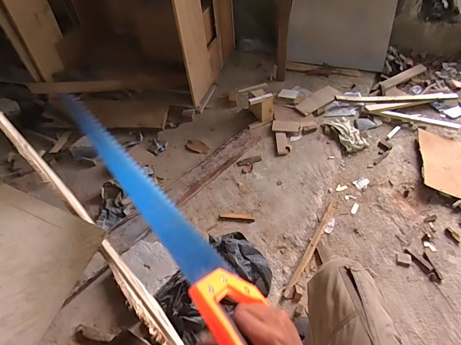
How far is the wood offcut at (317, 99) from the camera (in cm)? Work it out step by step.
Edges: (299, 111), (336, 89)
Physical size ≈ 23.4 cm
Size in the image = √((336 - 299)² + (111 - 89)²) = 43 px
Focal length ≈ 310 px
Depth = focal length × physical size / size in the image = 310 × 23.4 / 43 = 168.7 cm
